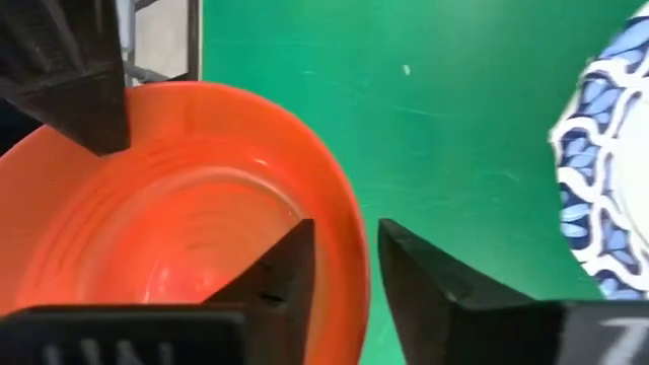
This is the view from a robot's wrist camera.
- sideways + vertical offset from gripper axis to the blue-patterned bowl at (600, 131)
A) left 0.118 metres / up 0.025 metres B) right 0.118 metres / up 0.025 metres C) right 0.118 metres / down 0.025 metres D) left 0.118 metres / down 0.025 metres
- B
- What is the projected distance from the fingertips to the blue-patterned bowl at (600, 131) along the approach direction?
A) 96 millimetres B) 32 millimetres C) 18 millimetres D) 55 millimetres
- D
